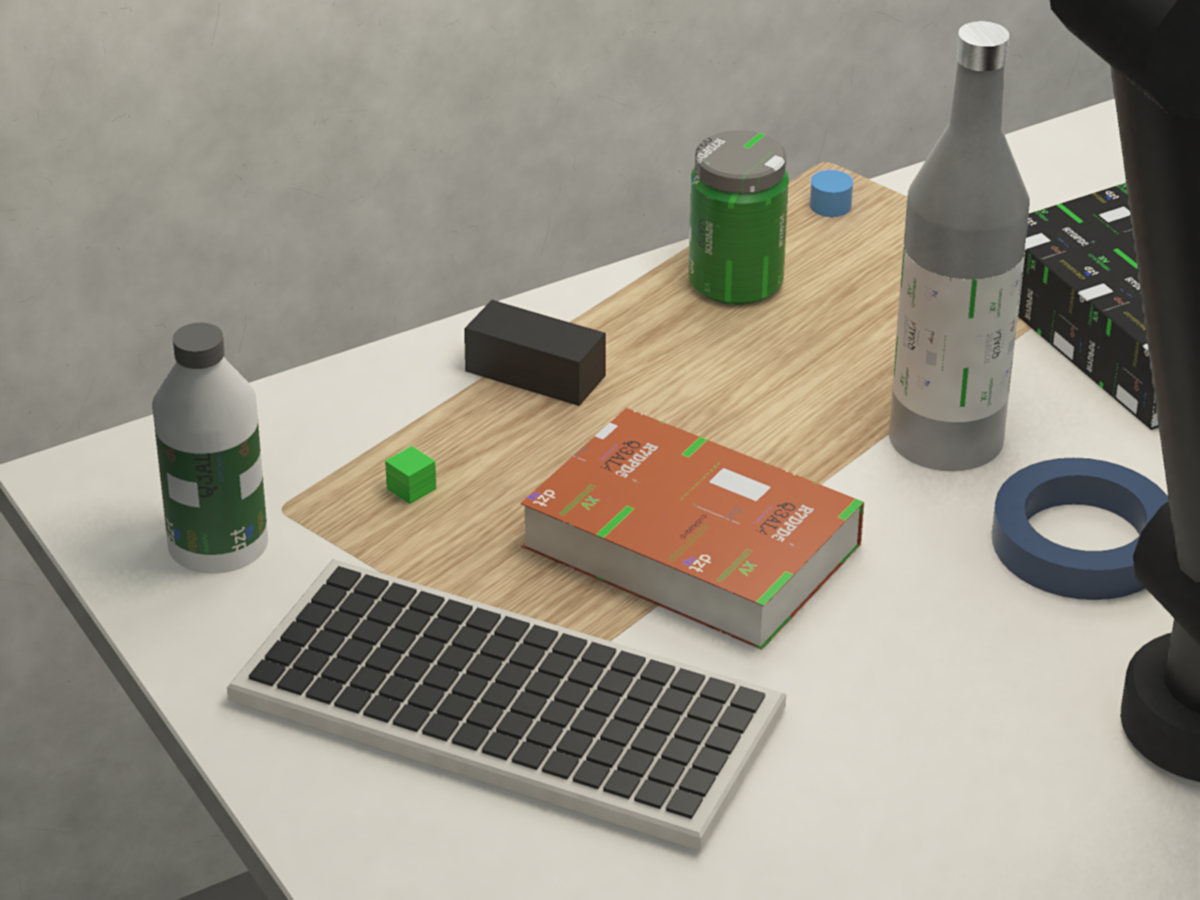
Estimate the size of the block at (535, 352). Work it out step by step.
Real size ≈ 9.9 cm
Endpoints: (464, 331), (605, 373)
Apparent size = sqrt((605 - 464)^2 + (373 - 331)^2) = 147 px
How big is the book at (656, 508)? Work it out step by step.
Real size ≈ 18.3 cm
Endpoints: (560, 467), (826, 581)
Apparent size = sqrt((826 - 560)^2 + (581 - 467)^2) = 289 px
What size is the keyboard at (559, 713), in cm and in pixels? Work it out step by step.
Real size ≈ 30.2 cm
Endpoints: (278, 624), (745, 773)
Apparent size = sqrt((745 - 278)^2 + (773 - 624)^2) = 490 px
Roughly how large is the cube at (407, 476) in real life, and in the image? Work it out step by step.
Real size ≈ 3.7 cm
Endpoints: (386, 488), (435, 461)
Apparent size = sqrt((435 - 386)^2 + (488 - 461)^2) = 56 px
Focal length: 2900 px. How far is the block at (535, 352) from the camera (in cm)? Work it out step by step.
Distance from the camera = focal length * real size / apparent size = 2900 * 9.9 / 147 = 195.3 cm
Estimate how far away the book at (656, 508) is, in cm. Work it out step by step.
Distance from the camera = focal length * real size / apparent size = 2900 * 18.3 / 289 = 183.6 cm
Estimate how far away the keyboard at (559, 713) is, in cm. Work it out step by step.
Distance from the camera = focal length * real size / apparent size = 2900 * 30.2 / 490 = 178.7 cm
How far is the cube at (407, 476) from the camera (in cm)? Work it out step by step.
Distance from the camera = focal length * real size / apparent size = 2900 * 3.7 / 56 = 191.6 cm
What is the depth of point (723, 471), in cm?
182.8
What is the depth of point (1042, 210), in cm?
202.9
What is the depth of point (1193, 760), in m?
1.643
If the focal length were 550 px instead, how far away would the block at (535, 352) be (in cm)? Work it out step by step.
Distance from the camera = focal length * real size / apparent size = 550 * 9.9 / 147 = 37.0 cm
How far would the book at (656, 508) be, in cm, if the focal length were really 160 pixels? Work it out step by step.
Distance from the camera = focal length * real size / apparent size = 160 * 18.3 / 289 = 10.1 cm
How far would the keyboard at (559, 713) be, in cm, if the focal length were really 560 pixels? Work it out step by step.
Distance from the camera = focal length * real size / apparent size = 560 * 30.2 / 490 = 34.5 cm
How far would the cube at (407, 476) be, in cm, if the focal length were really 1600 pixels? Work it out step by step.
Distance from the camera = focal length * real size / apparent size = 1600 * 3.7 / 56 = 105.7 cm
